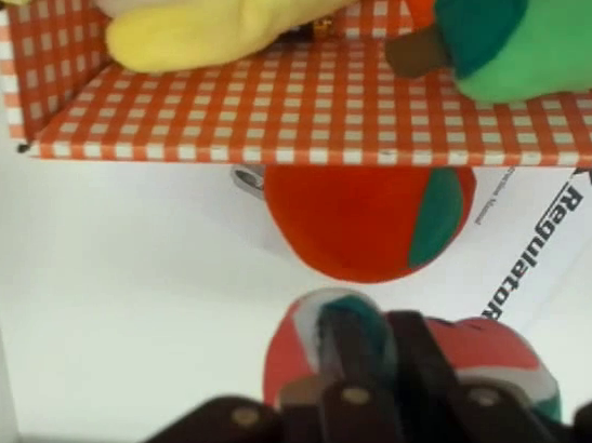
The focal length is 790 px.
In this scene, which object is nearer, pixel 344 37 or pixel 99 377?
pixel 344 37

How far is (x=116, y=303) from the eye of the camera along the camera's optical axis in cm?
40.7

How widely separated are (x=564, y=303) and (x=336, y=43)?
16.6cm

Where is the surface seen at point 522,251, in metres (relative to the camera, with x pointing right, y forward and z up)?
(0.102, 0.373, -0.014)

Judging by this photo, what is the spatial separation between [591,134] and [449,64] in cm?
4.8

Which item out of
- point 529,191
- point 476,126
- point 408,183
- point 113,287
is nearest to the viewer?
point 476,126

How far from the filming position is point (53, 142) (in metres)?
0.262

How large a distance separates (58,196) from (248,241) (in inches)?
3.79

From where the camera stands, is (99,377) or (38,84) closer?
(38,84)

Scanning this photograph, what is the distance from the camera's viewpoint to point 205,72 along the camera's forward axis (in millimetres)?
298

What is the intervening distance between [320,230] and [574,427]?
19.3 centimetres

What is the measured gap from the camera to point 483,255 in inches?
14.79

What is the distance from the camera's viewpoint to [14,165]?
1.246ft

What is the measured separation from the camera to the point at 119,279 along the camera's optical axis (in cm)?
40.1

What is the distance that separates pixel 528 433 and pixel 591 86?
0.535 feet

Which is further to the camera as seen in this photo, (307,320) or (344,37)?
(344,37)

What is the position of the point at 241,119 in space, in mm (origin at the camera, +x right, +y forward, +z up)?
(-19, 270, 35)

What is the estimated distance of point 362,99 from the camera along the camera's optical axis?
0.279 m

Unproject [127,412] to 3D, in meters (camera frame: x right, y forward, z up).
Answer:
(-0.095, 0.436, -0.108)

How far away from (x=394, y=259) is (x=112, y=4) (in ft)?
0.451

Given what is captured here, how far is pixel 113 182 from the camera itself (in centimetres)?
38.0

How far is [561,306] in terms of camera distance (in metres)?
0.385

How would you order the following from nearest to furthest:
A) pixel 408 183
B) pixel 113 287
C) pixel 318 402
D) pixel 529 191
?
pixel 318 402 → pixel 408 183 → pixel 529 191 → pixel 113 287
